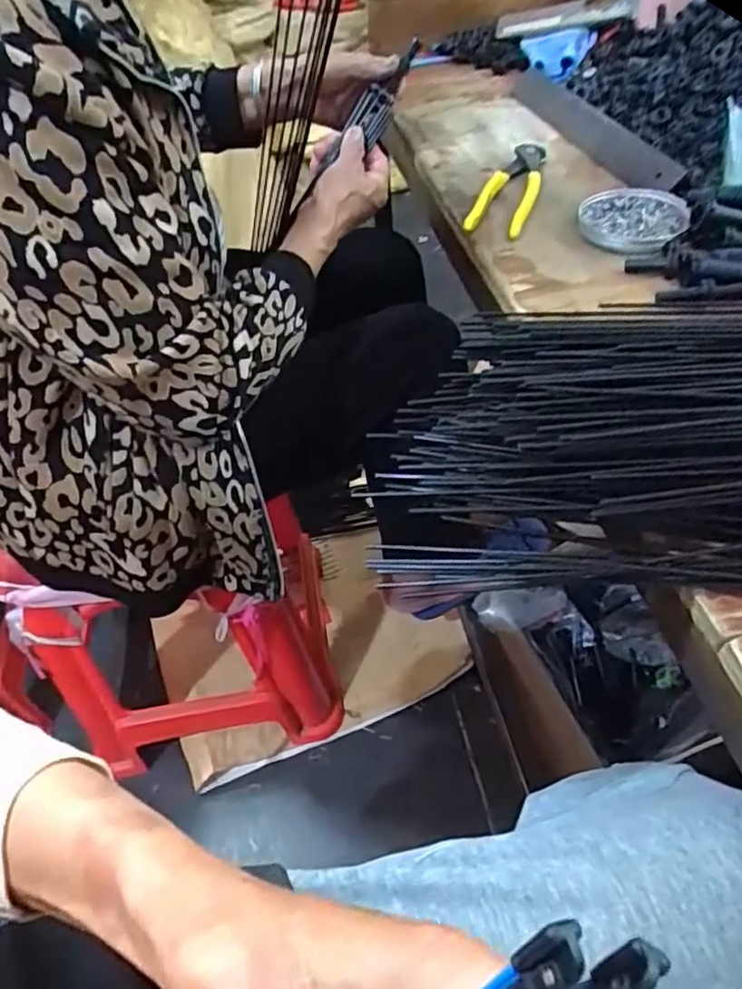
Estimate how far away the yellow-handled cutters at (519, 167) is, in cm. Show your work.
Edges: (521, 144), (470, 233)
Real size ≈ 9.8 cm
Size in the image = √((521 - 470)² + (233 - 144)²) = 103 px
Focal length ≈ 650 px
Distance from the camera = focal length · real size / size in the image = 650 · 9.8 / 103 = 61.8 cm
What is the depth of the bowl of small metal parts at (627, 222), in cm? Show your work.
Edges: (577, 220), (690, 220)
Real size ≈ 9.7 cm
Size in the image = 690 - 577 = 113 px
Distance from the camera = focal length · real size / size in the image = 650 · 9.7 / 113 = 55.8 cm
